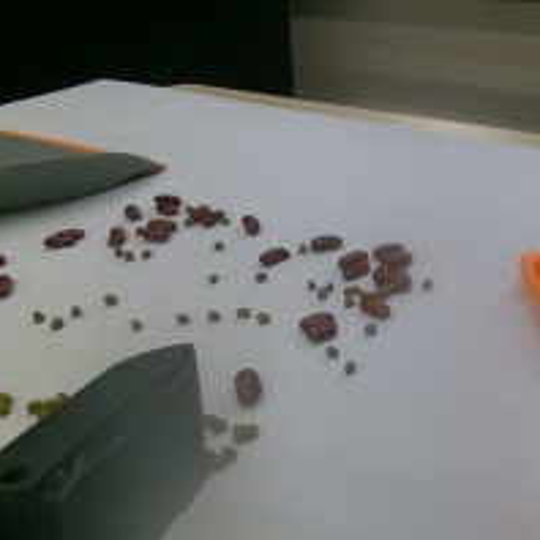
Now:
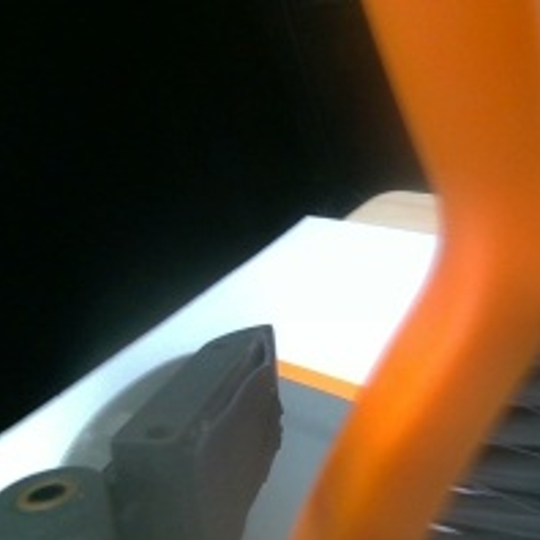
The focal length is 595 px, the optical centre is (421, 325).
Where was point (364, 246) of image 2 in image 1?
[139, 98]
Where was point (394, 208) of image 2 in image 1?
[181, 91]
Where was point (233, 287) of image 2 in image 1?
[11, 110]
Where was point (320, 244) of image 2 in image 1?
[102, 94]
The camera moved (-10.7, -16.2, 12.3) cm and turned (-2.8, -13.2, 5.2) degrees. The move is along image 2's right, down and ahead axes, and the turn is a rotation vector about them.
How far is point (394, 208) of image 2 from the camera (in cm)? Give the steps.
Same point in image 1: (181, 91)
Lens distortion: small
Corrected for the turn = (181, 91) rotated by (2.8, 13.2, -5.2) degrees = (306, 89)
Parallax in y = 89 − 208 = -119 px
Pixels from centre = 89 − 325 = -236 px
Depth = (focal length × move down − pixels from centre × move ahead) ÷ parallax = (595 × (-16.2) − (-236) × 12.3) ÷ (-119) = (-9639 − (-2902.8)) ÷ (-119) = -6736.2 ÷ (-119) = 56.6 cm
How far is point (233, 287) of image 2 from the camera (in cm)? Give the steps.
Same point in image 1: (11, 110)
Lens distortion: small
Corrected for the turn = (11, 110) rotated by (2.8, 13.2, -5.2) degrees = (167, 133)
Parallax in y = 133 − 287 = -154 px
Pixels from centre = 133 − 325 = -192 px
Depth = (focal length × move down − pixels from centre × move ahead) ÷ parallax = (595 × (-16.2) − (-192) × 12.3) ÷ (-154) = (-9639 − (-2361.6)) ÷ (-154) = -7277.4 ÷ (-154) = 47.3 cm
